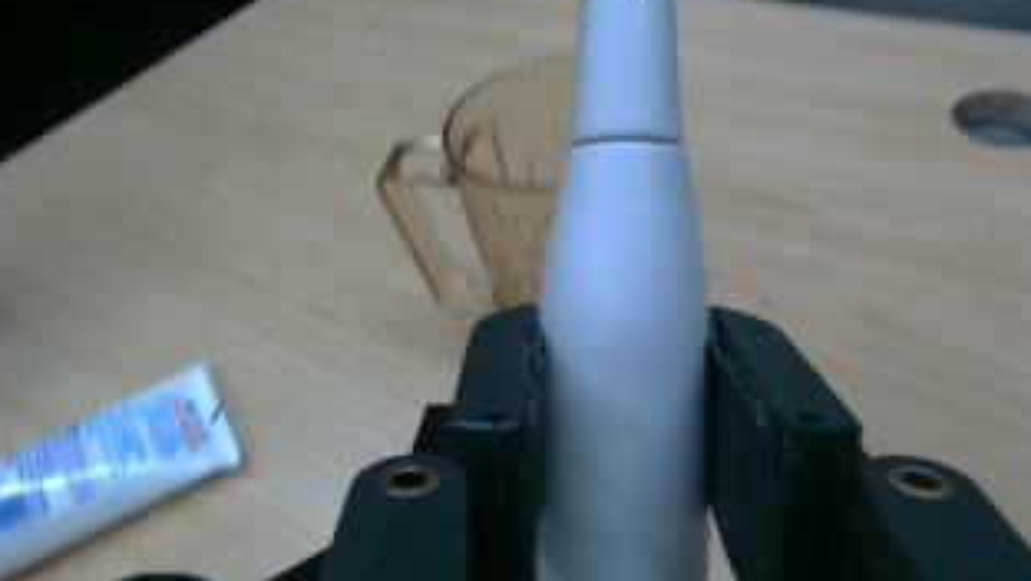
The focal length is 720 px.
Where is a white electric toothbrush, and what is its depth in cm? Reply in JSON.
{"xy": [619, 335], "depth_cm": 8.9}
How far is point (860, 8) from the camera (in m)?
1.499
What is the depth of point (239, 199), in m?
0.404
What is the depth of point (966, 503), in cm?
6.6
